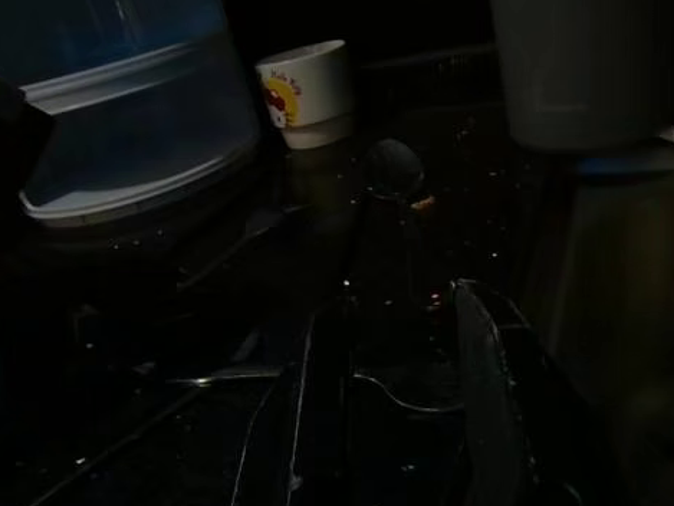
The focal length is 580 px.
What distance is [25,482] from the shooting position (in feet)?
0.728

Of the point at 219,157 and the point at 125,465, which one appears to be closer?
the point at 125,465

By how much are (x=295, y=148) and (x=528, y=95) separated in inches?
8.99

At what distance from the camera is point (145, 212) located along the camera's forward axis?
483 mm

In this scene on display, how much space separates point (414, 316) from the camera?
10.06 inches

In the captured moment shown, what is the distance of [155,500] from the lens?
0.199 meters

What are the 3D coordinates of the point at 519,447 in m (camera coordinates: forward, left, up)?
(0.068, -0.021, -0.023)

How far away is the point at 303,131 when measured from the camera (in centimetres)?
51.2

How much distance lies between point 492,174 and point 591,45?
98mm

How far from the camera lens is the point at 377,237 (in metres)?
0.332

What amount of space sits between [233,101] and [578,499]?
50.2cm

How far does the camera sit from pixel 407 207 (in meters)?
0.358

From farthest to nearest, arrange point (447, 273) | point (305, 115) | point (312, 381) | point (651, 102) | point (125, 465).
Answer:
point (305, 115)
point (651, 102)
point (447, 273)
point (125, 465)
point (312, 381)

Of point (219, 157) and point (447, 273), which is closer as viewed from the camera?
point (447, 273)

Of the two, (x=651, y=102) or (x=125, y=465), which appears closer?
(x=125, y=465)

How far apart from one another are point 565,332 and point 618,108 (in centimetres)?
15.3

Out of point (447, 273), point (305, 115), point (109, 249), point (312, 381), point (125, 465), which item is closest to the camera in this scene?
point (312, 381)

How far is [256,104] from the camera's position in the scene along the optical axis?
1.831 feet

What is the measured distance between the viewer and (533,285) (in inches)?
10.79

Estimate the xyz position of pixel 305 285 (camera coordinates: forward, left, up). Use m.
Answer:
(0.303, 0.017, -0.016)

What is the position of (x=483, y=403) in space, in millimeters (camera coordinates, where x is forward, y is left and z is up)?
(83, -21, -21)

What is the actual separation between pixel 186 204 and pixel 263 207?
9.0 cm

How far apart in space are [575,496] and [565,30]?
13.24 inches
